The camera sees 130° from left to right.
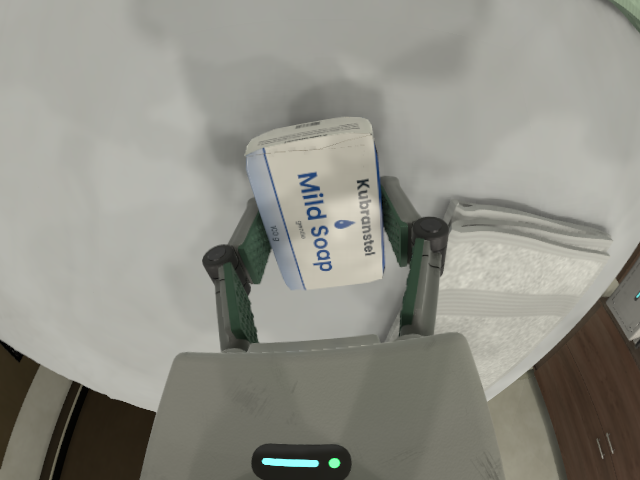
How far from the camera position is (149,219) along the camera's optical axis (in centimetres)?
20.7

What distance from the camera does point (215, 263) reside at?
0.12 meters

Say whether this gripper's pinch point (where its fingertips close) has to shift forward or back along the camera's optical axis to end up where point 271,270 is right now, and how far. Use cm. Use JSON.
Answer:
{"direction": "forward", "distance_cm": 8.2}

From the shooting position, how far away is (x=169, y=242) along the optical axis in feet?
0.72

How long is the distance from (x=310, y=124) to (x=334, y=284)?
0.301 feet

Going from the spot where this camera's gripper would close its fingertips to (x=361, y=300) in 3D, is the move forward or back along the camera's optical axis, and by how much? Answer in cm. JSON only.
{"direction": "forward", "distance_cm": 10.8}

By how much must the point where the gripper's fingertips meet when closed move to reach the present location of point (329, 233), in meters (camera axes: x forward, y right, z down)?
(-0.015, 0.002, 0.013)

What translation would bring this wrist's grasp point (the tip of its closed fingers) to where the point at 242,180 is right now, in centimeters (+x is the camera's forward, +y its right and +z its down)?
(2.9, -5.6, -2.5)

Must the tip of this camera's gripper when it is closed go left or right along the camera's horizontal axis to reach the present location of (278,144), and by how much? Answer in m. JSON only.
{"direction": "left", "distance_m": 0.020}

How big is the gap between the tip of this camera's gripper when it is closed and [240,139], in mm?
73

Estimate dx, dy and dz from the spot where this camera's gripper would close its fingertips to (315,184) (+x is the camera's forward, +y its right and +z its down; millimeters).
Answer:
(-31, -5, -9)

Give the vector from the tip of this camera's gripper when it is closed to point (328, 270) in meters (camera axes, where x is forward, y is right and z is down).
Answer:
(0.001, 0.002, 0.033)

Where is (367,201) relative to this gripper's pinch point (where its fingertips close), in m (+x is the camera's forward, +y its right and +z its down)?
(-0.026, 0.020, -0.002)

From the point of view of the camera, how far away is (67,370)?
51.6 centimetres

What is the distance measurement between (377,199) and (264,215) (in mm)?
55

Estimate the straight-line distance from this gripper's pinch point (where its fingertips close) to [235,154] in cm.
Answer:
7.3

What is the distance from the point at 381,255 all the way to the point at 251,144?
0.09 metres

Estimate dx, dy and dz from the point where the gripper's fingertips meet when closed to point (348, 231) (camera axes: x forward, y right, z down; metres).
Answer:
(-0.016, 0.012, 0.012)

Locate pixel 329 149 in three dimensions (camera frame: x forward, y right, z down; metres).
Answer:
(0.116, 0.004, -0.038)

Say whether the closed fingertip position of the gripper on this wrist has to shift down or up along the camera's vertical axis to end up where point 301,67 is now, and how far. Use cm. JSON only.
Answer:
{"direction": "up", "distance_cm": 8.4}
